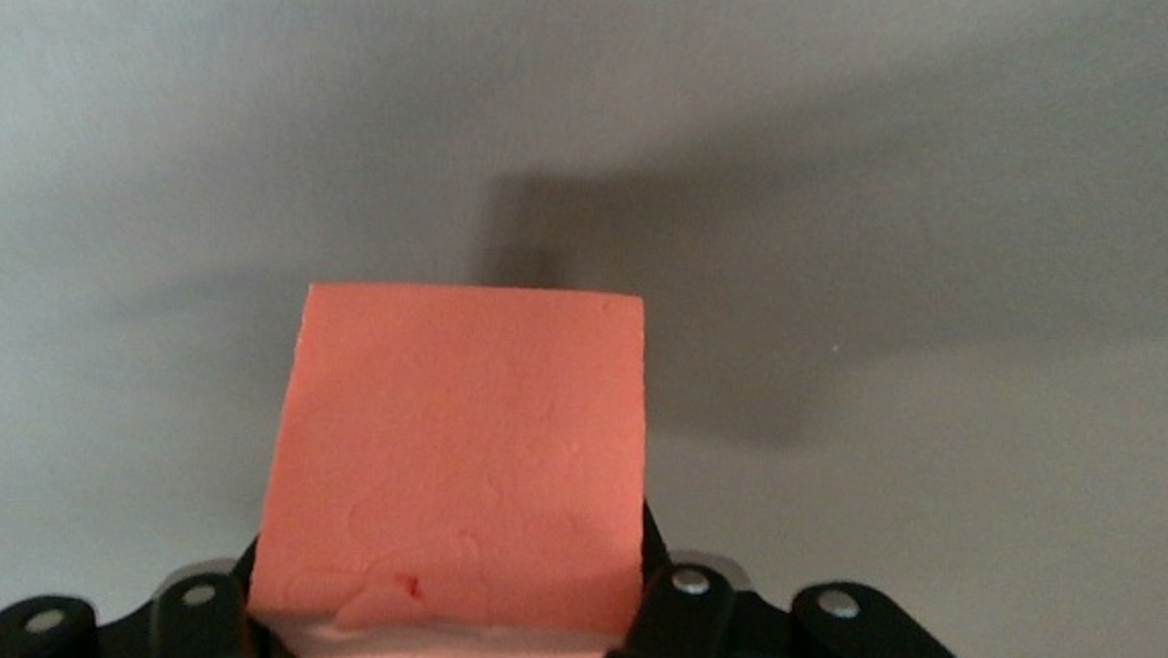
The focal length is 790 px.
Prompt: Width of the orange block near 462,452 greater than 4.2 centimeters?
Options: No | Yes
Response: Yes

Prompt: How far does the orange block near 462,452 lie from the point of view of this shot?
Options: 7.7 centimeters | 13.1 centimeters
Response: 13.1 centimeters

